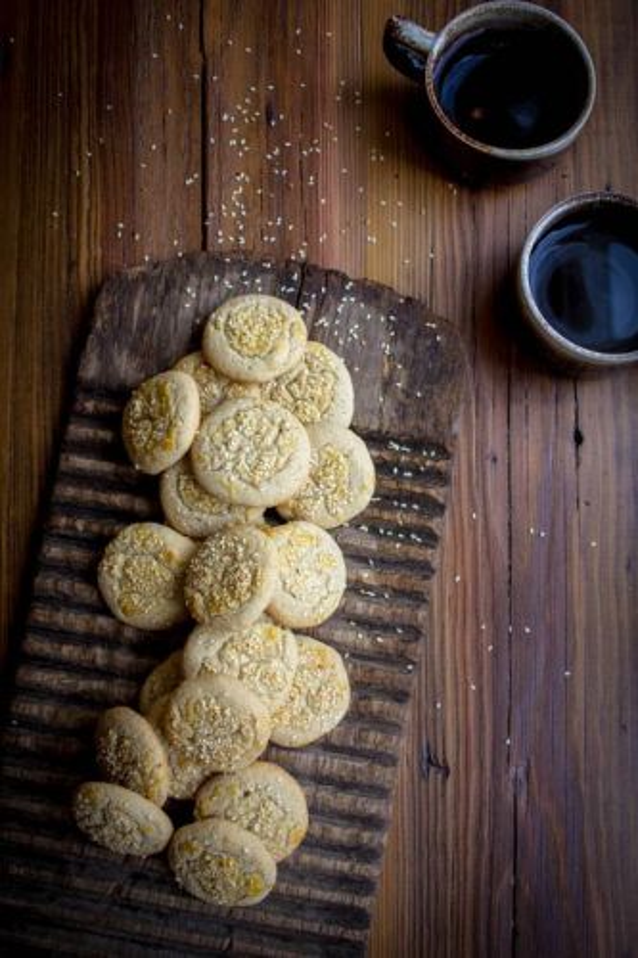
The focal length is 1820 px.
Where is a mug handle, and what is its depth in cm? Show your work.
Pixel: (407, 46)
Edges: (397, 18), (420, 81)
Size in pixels = sqrt((420 - 397)^2 + (81 - 18)^2) = 67 px
Actual size: about 3.3 cm
Distance from the camera = focal length * actual size / size in pixels = 1820 * 3.3 / 67 = 89.6 cm
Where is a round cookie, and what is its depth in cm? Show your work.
Pixel: (251, 453)
Edges: (194, 447), (309, 458)
Size in pixels = sqrt((309 - 194)^2 + (458 - 447)^2) = 116 px
Actual size: about 5.6 cm
Distance from the camera = focal length * actual size / size in pixels = 1820 * 5.6 / 116 = 87.9 cm
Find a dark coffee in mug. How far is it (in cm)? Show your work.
Pixel: (512, 85)
Edges: (435, 85), (589, 85)
Size in pixels = 589 - 435 = 154 px
Actual size: about 7.7 cm
Distance from the camera = focal length * actual size / size in pixels = 1820 * 7.7 / 154 = 91.0 cm
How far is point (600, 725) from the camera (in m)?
0.92
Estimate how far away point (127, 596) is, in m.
0.88
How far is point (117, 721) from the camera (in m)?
0.86
